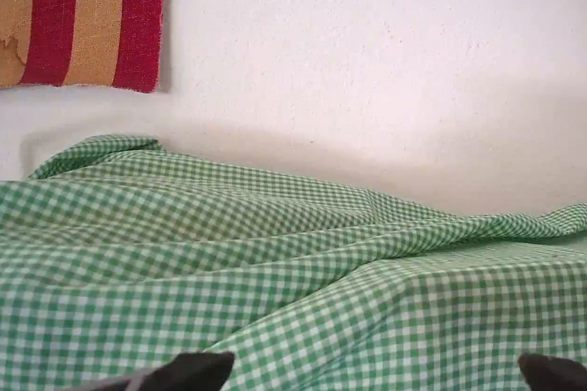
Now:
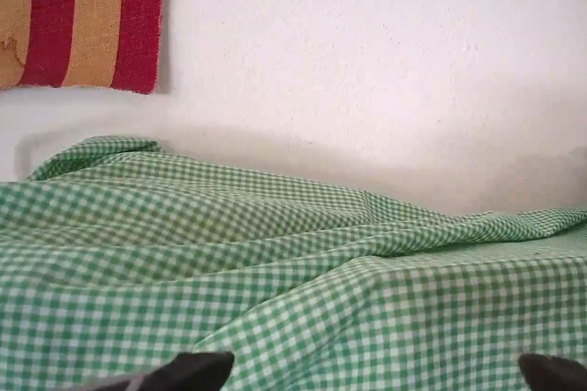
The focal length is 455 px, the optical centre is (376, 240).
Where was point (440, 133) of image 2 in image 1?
[442, 132]
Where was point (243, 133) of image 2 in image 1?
[245, 132]
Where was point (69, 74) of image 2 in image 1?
[70, 73]
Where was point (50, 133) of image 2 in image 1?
[52, 132]
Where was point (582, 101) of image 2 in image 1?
[584, 100]
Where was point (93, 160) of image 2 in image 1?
[94, 158]
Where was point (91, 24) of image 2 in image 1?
[92, 23]
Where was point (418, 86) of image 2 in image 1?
[420, 85]
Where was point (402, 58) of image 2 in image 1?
[404, 57]
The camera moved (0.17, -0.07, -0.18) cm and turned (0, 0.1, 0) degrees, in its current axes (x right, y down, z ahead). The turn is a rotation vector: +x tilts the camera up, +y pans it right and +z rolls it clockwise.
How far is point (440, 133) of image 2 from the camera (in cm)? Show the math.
Match in image 1: (442, 132)
Lens distortion: small
Without the rotation = (442, 132) rotated by (0, -0.1, 0) degrees = (441, 132)
Disparity in x = 441 - 440 = 1 px, too small to triangulate
Estimated depth ≈ 54.8 cm
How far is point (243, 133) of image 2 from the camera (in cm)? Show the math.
Match in image 1: (245, 132)
Lens distortion: small
Without the rotation = (245, 132) rotated by (0, -0.1, 0) degrees = (244, 132)
Disparity in x = 244 - 243 = 1 px, too small to triangulate
Estimated depth ≈ 49.5 cm
